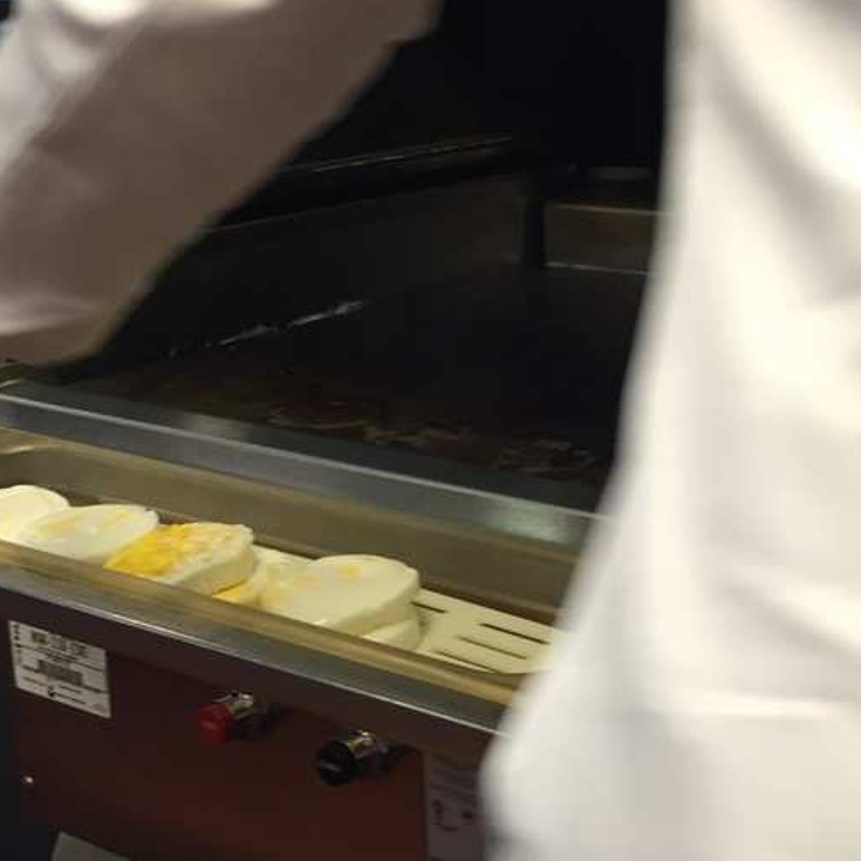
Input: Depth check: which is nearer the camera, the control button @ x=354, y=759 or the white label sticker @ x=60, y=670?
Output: the control button
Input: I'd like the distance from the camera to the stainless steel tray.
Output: 4.2 feet
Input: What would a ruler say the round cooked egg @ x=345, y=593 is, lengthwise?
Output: 0.3 feet
